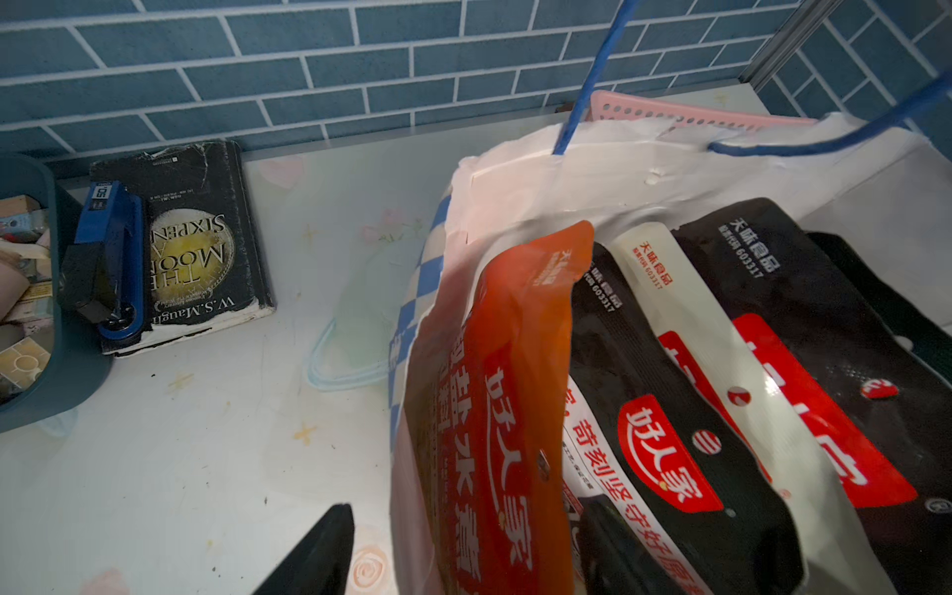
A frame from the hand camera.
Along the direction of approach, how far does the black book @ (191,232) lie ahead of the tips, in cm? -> 30.0 cm
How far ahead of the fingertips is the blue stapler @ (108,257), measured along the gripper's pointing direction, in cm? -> 23.0 cm
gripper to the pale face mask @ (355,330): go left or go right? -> left
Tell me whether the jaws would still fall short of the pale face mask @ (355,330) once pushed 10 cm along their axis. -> yes
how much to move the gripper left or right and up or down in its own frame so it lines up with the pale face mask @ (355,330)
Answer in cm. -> left by 12.1 cm and down by 8.8 cm
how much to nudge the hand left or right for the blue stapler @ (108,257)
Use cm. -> left by 32.2 cm
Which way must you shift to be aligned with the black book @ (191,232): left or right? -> left
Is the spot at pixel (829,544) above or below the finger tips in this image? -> below
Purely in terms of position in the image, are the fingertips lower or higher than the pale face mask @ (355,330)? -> lower
